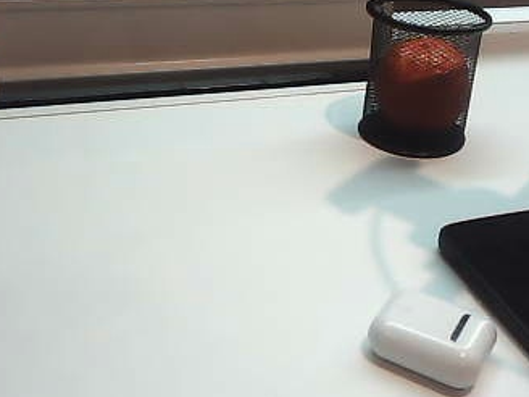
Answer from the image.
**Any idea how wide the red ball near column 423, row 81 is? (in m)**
~0.069 meters

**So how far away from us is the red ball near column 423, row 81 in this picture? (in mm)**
~516 millimeters

